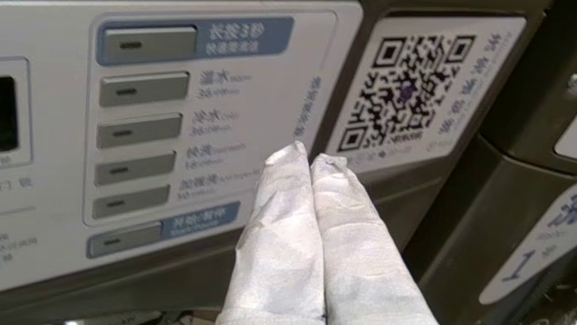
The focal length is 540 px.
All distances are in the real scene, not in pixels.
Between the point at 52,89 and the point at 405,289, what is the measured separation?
4.10 inches

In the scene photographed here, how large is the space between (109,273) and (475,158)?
0.29 m

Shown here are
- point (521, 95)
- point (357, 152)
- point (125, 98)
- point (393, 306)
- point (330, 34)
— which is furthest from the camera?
point (521, 95)

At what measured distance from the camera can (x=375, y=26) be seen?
0.21 metres

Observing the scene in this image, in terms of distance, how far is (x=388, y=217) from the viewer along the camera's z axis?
1.084 feet

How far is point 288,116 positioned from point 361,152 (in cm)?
7.4

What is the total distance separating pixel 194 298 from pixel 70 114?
5.53 inches

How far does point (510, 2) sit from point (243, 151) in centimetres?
14.3

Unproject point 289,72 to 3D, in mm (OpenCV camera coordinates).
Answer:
(0, -31, 189)

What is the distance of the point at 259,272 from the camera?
9.1 cm

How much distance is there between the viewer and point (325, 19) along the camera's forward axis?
18.3cm

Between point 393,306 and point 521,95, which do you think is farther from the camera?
point 521,95

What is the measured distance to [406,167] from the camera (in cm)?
30.2

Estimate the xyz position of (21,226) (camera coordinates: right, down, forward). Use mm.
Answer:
(-85, 20, 165)

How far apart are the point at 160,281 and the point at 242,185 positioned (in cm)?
5.9

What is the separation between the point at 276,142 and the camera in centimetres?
20.9

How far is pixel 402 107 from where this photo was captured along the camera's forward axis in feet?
0.85

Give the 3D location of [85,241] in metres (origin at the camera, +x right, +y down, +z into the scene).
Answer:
(-0.072, 0.028, 0.186)

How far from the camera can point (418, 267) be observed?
1.523 ft

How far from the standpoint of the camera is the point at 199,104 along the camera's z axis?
0.17 meters

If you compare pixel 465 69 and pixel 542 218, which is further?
pixel 542 218

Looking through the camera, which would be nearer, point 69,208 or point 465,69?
point 69,208

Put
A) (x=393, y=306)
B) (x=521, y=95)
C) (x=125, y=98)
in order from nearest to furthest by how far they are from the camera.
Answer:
1. (x=393, y=306)
2. (x=125, y=98)
3. (x=521, y=95)
